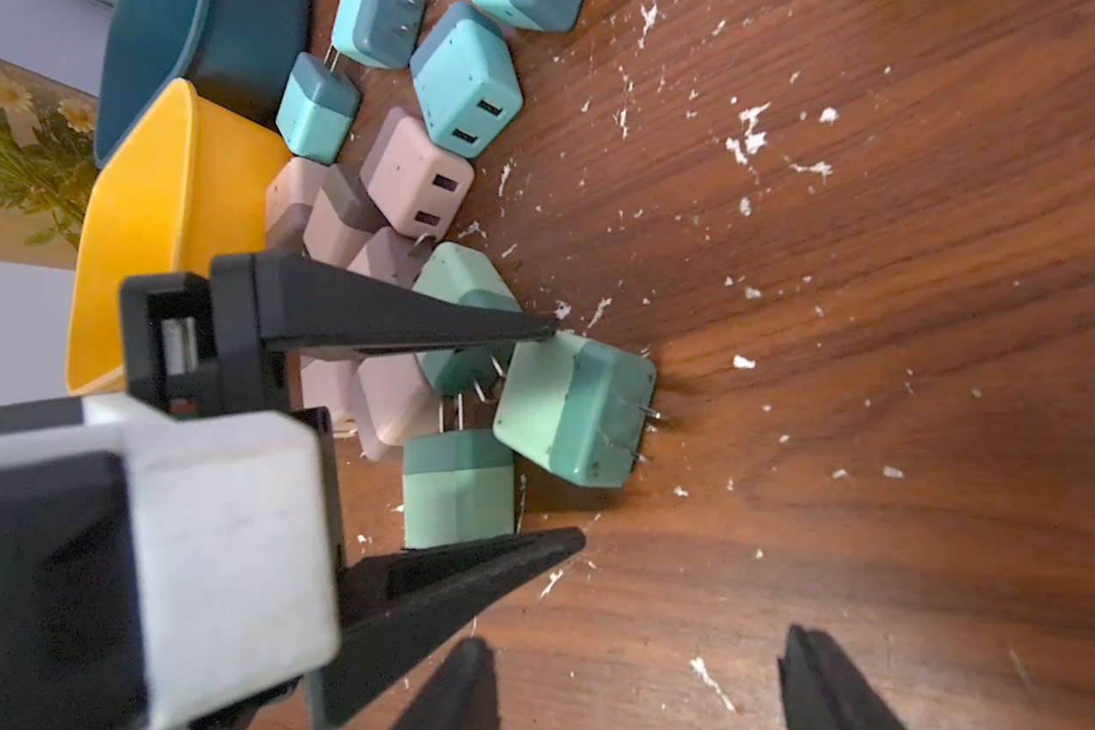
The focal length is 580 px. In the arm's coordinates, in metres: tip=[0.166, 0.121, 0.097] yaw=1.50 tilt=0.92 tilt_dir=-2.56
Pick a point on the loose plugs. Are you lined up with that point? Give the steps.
Loose plugs: pixel (463, 76)
Where the gripper would land if it went straight down: (815, 595)
Gap right in the image ≈ -0.128 m
Gap up in the image ≈ 0.186 m
Image right, in the arm's axes = (cos(yaw), sin(yaw)) = (cos(1.50), sin(1.50)) = (0.071, 0.997)
Image up, in the arm's axes = (-sin(yaw), cos(yaw)) = (-0.997, 0.071)
Move = gap right · image right + gap up · image up = -0.128 · (0.071, 0.997) + 0.186 · (-0.997, 0.071) = (-0.195, -0.114) m
Target = tip + move = (0.166, 0.121) + (-0.195, -0.114) = (-0.029, 0.007) m
Length of the move = √((-0.195)² + (-0.114)²) = 0.226 m
Lined up (within 0.02 m)? 0.226 ≥ 0.02, so no
